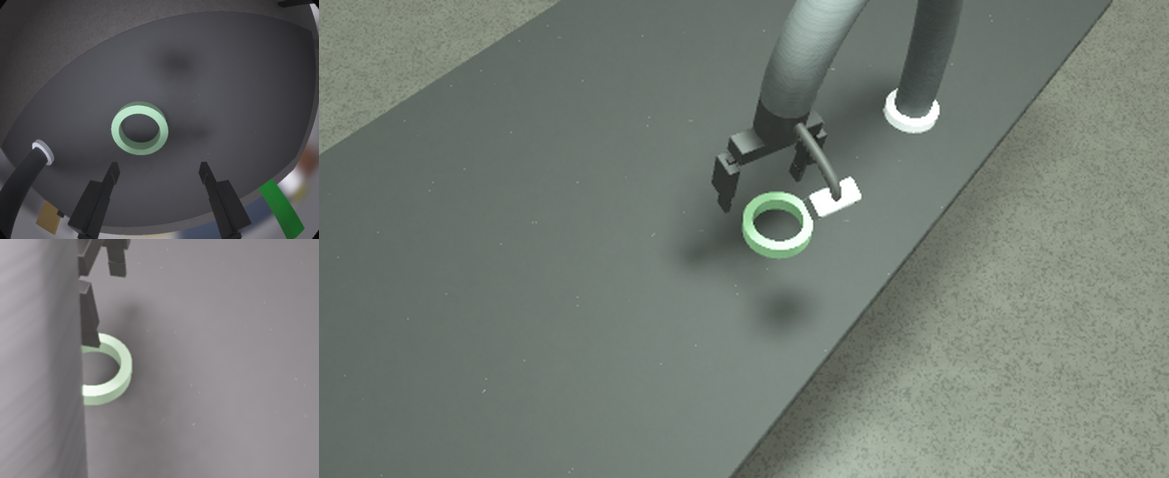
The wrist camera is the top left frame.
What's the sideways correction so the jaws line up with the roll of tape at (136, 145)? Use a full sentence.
To be in line with the roll of tape at (136, 145), the fingertips should slide 4.6 centimetres to the left.
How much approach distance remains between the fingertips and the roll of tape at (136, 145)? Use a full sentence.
The forward offset of the roll of tape at (136, 145) from the gripper's fingertips along the gripper's axis is 8.8 centimetres.
